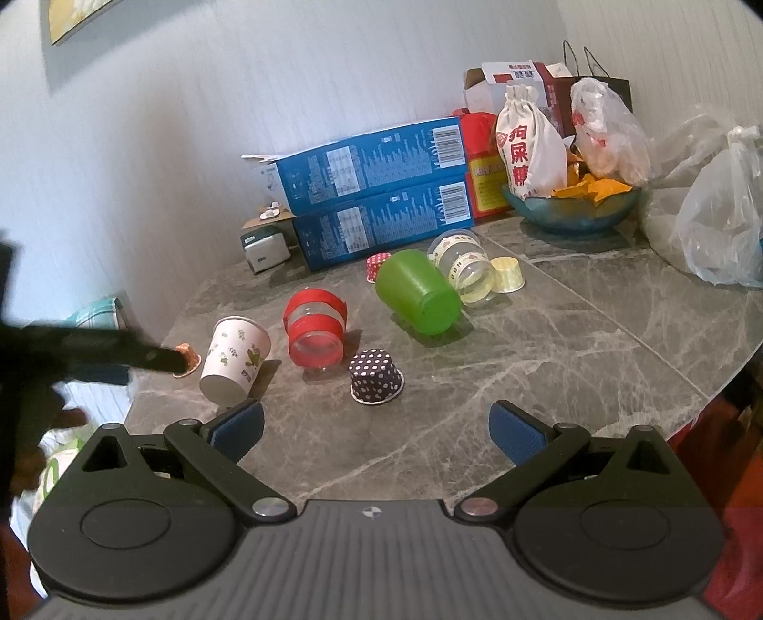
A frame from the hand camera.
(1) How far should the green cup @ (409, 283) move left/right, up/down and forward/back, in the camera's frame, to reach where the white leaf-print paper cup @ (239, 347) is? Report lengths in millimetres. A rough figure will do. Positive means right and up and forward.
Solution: (-174, -66, -12)
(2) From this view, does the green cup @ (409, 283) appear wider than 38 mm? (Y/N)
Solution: Y
